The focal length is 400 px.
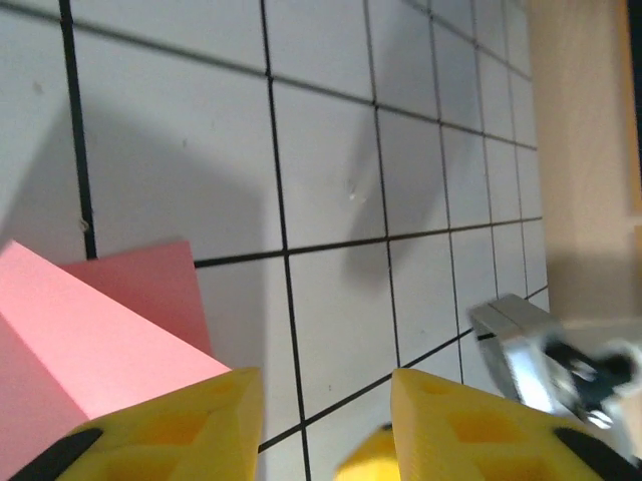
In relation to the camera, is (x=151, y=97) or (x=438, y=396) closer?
(x=438, y=396)

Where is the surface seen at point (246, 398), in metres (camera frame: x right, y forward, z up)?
(-0.014, 0.078, -0.031)

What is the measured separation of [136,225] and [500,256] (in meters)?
0.405

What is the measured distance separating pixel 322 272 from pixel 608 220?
1.769ft

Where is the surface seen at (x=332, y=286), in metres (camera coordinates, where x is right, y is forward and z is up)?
(0.008, 0.252, -0.027)

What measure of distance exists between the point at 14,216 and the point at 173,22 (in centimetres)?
11.1

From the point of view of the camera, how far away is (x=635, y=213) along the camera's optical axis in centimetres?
55.6

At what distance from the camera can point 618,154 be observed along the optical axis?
0.564 meters

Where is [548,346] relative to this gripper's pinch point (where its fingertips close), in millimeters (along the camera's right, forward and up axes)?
(82, 49, -3)

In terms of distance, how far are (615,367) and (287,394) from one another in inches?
6.03

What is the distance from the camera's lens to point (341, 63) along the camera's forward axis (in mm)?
269

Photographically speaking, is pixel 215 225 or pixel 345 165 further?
pixel 345 165

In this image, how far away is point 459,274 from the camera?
0.379 metres

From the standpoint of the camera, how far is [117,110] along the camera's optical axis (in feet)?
0.539

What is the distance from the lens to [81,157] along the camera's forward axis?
0.154 meters

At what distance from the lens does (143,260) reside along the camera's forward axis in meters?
0.169

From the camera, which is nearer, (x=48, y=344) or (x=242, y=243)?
(x=48, y=344)

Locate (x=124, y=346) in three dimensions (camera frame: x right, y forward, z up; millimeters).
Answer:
(-79, 161, -42)

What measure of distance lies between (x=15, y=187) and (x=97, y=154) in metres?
0.031

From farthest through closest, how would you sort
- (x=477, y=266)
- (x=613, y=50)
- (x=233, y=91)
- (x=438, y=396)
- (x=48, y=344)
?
(x=613, y=50), (x=477, y=266), (x=233, y=91), (x=48, y=344), (x=438, y=396)

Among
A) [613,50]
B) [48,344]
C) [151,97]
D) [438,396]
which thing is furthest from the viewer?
[613,50]

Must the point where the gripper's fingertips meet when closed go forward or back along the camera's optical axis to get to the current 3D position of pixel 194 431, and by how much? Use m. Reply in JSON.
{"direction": "back", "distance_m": 0.019}

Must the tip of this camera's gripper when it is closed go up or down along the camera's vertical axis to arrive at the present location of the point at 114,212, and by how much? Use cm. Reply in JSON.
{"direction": "up", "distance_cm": 4.6}

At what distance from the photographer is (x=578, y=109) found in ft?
1.937

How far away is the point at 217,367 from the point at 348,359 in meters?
0.100

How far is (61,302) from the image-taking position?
0.146 meters

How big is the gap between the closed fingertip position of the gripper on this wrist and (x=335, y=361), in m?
0.162
